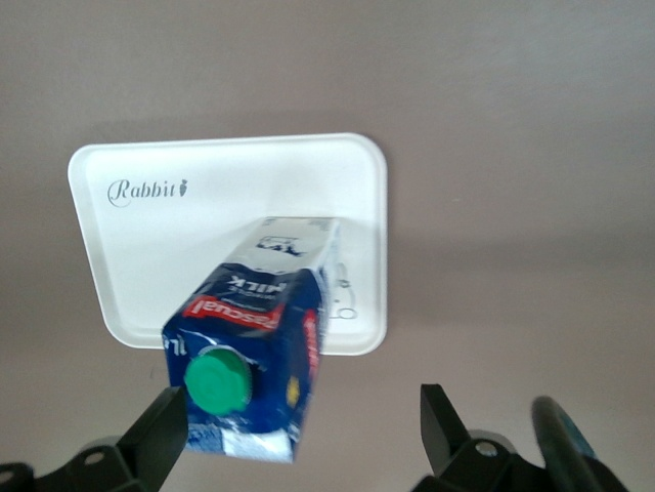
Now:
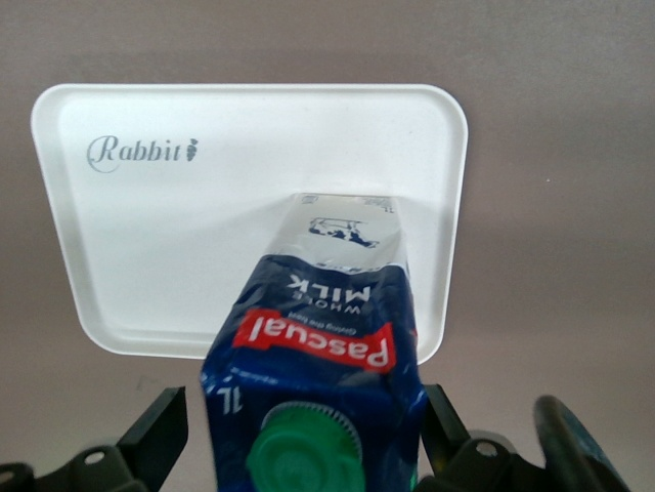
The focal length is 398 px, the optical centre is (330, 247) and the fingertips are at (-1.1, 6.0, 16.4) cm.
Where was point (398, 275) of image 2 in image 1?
[304, 274]
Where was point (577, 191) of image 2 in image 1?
[482, 207]
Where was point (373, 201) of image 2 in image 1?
[316, 222]
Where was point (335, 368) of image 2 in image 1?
[240, 327]
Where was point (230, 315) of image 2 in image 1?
[186, 300]
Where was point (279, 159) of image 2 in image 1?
[248, 192]
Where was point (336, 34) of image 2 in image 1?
[283, 99]
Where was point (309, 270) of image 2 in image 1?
[248, 272]
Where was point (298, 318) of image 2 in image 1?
[227, 301]
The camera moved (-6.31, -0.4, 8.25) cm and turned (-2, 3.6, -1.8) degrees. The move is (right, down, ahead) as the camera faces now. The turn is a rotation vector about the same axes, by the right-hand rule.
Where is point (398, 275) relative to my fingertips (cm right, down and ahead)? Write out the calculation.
In image 1: (304, 274)
Lens distortion: small
Without the rotation = (304, 274) rotated by (2, -3.6, 1.8) degrees = (278, 259)
Shift in x = 278 - 398 = -120 px
Pixels from centre = 278 - 330 = -52 px
Depth = (focal length * move right - pixels from centre * move ahead) / shift = (398 * (-6.31) - (-52) * 8.25) / (-120) = (-2511.38 - (-429)) / (-120) = -2082.38 / (-120) = 17.4 cm
Right of the camera = (x - centre x) * depth / focal length = (398 - 330) * 17.4 / 398 = 3.0 cm
Down from the camera = (y - centre y) * depth / focal length = (275 - 247) * 17.4 / 398 = 1.2 cm
From the fingertips = (right, down, depth) - fingertips = (3.0, 1.2, 17.4) - (-1.1, 6.0, 16.4) = (4.1, -4.8, 1.0) cm
Between the fingers? no
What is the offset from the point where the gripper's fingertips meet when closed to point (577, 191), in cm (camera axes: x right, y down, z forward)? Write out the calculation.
In image 1: (482, 207)
Lens distortion: small
Without the rotation = (482, 207) rotated by (2, -3.6, 1.8) degrees = (456, 198)
Shift in x = 456 - 577 = -121 px
Pixels from centre = 456 - 330 = 126 px
Depth = (focal length * move right - pixels from centre * move ahead) / shift = (398 * (-6.31) - 126 * 8.25) / (-121) = (-2511.38 - 1039.5) / (-121) = -3550.88 / (-121) = 29.3 cm
Right of the camera: about 18.5 cm
Down from the camera: about -4.2 cm
From the fingertips = (right, down, depth) - fingertips = (18.5, -4.2, 29.3) - (-1.1, 6.0, 16.4) = (19.6, -10.2, 12.9) cm
Between the fingers? no
